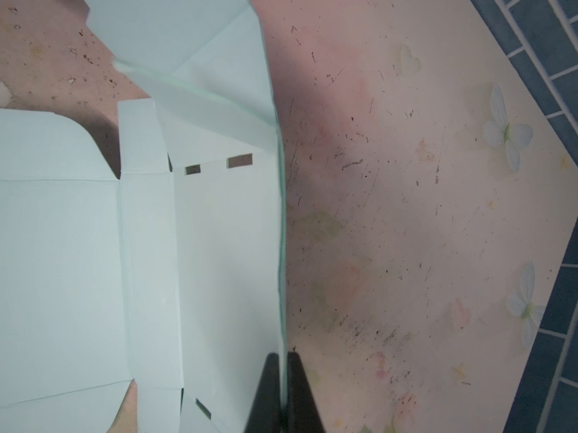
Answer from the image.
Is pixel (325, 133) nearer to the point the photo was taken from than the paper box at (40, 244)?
Nope.
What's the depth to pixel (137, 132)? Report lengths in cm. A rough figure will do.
18 cm.
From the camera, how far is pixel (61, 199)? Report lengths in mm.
156 mm.
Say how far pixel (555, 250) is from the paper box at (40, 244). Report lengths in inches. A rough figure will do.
25 in.
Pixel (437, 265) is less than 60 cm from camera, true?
Yep.
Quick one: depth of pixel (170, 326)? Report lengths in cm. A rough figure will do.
17 cm.
